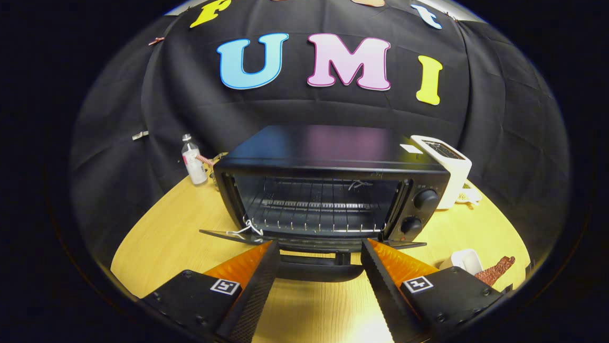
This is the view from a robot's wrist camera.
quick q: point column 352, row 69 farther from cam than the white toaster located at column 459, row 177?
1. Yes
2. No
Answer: 1
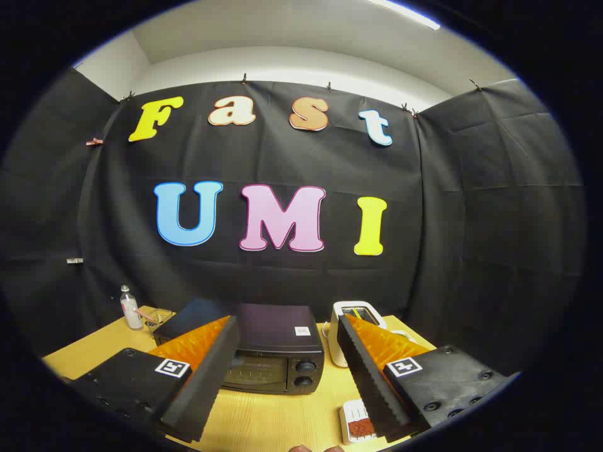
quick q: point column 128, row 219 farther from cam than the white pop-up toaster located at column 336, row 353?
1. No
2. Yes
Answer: 2
